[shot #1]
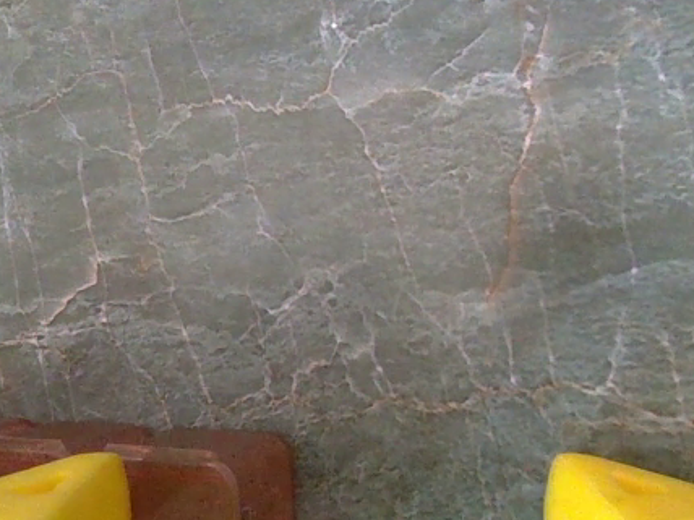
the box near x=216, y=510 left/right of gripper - Left.
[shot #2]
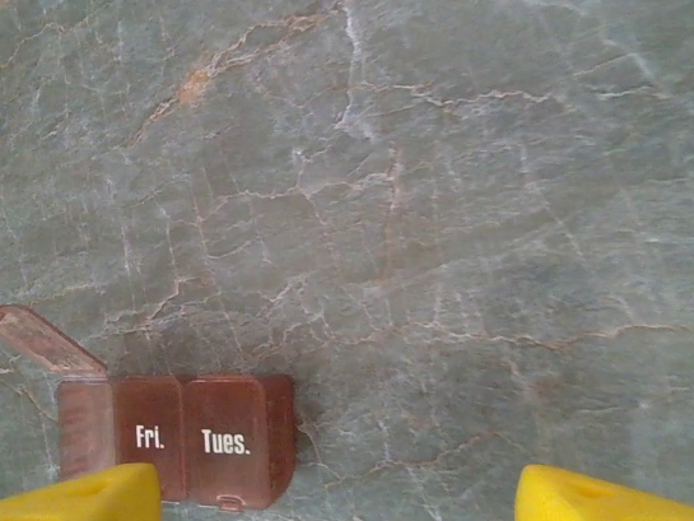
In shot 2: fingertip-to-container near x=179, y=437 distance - 8 cm.
